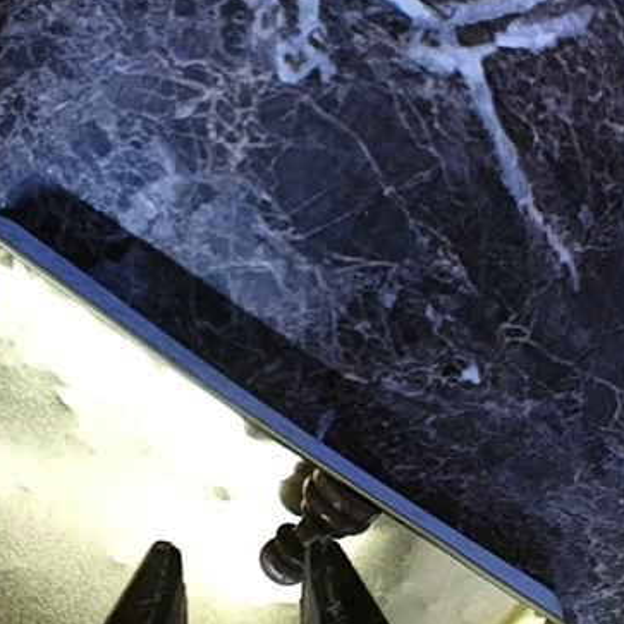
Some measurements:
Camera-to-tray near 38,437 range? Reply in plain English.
Roughly 0.131 meters from the viewpoint.
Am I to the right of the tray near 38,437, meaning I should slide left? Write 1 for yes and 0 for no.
1
